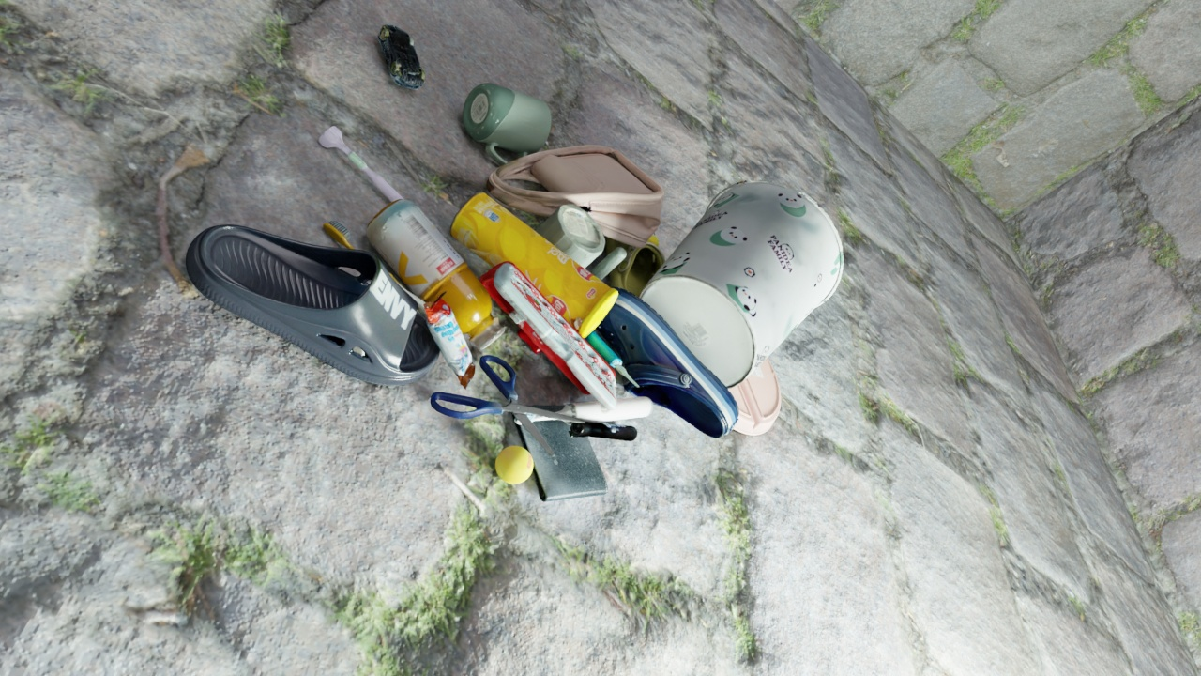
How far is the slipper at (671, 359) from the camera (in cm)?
113.8
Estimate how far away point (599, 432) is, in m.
1.027
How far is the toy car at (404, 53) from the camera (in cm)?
118.7
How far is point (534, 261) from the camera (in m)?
1.021
